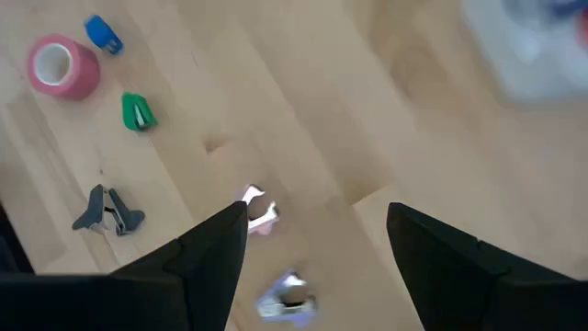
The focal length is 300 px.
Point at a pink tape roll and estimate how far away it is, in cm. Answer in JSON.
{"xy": [64, 68], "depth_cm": 31.4}
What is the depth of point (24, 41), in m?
0.33
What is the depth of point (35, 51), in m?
0.30
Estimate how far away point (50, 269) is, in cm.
31.9
